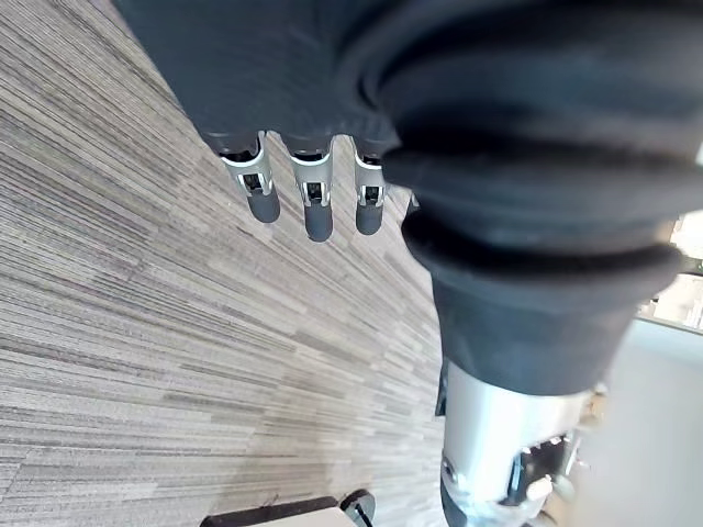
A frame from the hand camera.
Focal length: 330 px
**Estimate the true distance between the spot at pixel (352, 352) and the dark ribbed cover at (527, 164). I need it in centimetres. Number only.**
102.9

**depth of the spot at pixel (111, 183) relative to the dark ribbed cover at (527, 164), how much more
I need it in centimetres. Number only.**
44.3

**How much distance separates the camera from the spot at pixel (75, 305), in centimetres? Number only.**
50.3

